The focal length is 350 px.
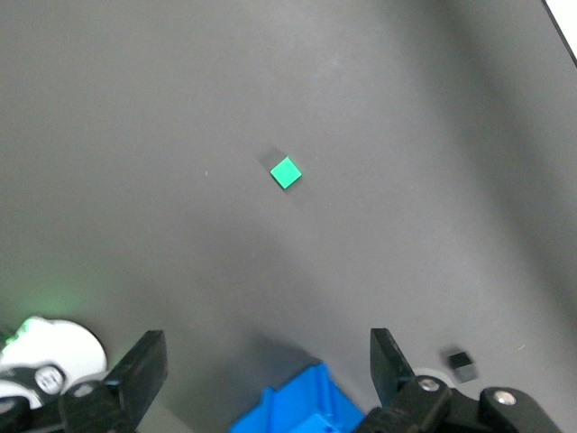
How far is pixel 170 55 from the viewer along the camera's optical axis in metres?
0.533

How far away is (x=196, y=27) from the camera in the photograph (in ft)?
1.713

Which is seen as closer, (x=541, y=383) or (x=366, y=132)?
(x=366, y=132)

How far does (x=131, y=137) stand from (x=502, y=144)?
1.963 feet

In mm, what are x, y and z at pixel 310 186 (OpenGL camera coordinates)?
(32, 56, -579)

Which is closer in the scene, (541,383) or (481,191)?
(481,191)

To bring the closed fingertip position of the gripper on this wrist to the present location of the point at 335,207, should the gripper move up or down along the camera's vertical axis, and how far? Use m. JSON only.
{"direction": "up", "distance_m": 0.083}

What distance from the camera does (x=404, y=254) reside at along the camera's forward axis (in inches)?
23.80

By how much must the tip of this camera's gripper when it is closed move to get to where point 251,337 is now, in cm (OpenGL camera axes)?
(-6.3, -15.8, -49.0)

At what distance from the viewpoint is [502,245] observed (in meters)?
0.596

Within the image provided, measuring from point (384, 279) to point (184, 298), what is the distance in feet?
1.190

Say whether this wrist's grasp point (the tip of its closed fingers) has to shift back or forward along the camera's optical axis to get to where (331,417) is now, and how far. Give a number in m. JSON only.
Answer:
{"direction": "forward", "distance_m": 0.369}

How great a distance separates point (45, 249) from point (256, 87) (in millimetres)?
471

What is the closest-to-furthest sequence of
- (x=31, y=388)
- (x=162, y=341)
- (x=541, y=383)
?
(x=162, y=341) → (x=31, y=388) → (x=541, y=383)

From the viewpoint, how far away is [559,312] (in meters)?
0.625

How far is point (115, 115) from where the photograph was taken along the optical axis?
1.831ft

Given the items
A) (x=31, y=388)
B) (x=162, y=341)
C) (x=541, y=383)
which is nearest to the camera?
(x=162, y=341)

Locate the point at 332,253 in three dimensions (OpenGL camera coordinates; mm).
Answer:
(71, -57, -608)

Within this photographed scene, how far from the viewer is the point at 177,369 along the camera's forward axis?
2.219 feet

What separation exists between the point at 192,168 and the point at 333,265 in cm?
29.1

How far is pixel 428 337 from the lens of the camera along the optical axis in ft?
2.114

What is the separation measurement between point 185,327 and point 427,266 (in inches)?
17.93

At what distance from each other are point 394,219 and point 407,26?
11.65 inches

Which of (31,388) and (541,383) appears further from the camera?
(541,383)

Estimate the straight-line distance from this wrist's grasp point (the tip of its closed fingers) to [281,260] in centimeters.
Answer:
44.9

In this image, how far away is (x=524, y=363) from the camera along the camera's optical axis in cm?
65.3

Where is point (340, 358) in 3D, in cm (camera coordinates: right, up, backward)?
(9.3, -26.2, -66.0)
